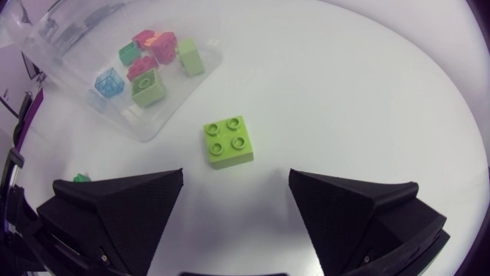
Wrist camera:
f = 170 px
If something is placed just right of the translucent blue square brick at pixel <109, 83> in the picture, is it on the side of the translucent blue square brick at pixel <109, 83> that faces the green brick at pixel <228, 146>?
yes
To protect a centred gripper from the translucent blue square brick at pixel <109, 83>, on which side should a bumper pad go, left or right?
left
Using top-left origin pixel coordinates, which of the translucent blue square brick at pixel <109, 83> or the green brick at pixel <228, 146> has the minimum vertical coordinate?
the translucent blue square brick
If you slide a sheet of paper down over the printed photo from its top edge, which of the green brick at pixel <228, 146> or the translucent blue square brick at pixel <109, 83> gets hidden first?
the translucent blue square brick
If this were one lens of a stereo pair, which would show the smaller disparity between left and right images: the green brick at pixel <228, 146> or the translucent blue square brick at pixel <109, 83>?
the translucent blue square brick
Of left or right, which half of the picture contains the part of the container at pixel <106, 50>?
left
